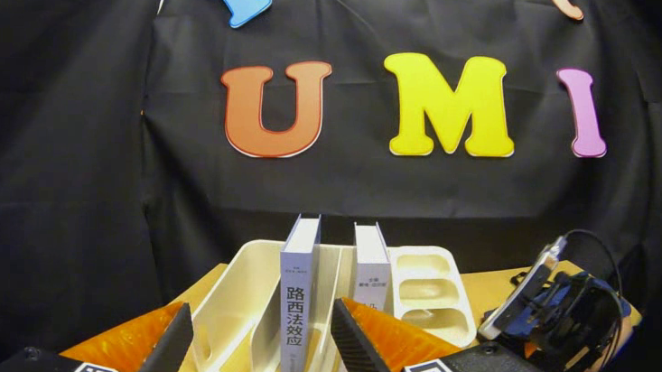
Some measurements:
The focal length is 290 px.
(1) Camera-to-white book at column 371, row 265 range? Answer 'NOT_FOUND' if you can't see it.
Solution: About 0.243 metres.
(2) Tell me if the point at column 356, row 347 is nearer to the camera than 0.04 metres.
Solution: no
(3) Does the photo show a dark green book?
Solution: no
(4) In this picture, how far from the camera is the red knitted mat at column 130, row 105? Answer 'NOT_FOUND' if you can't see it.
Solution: NOT_FOUND
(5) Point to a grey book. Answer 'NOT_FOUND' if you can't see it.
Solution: column 299, row 297
